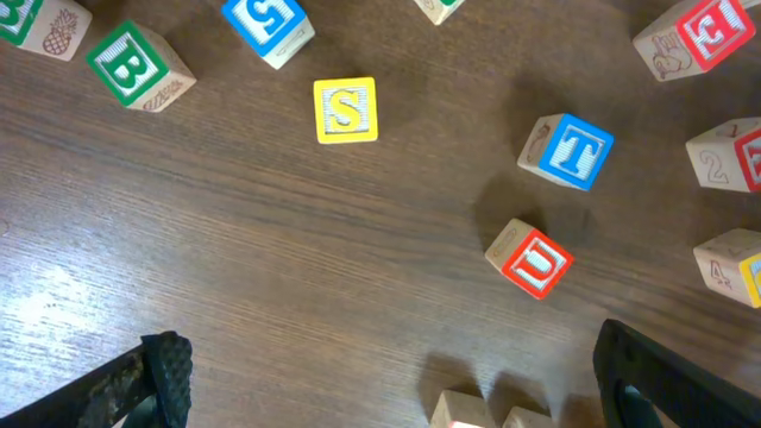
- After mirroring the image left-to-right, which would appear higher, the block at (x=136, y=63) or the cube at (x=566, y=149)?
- The block.
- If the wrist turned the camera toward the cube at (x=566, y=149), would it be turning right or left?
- Right.
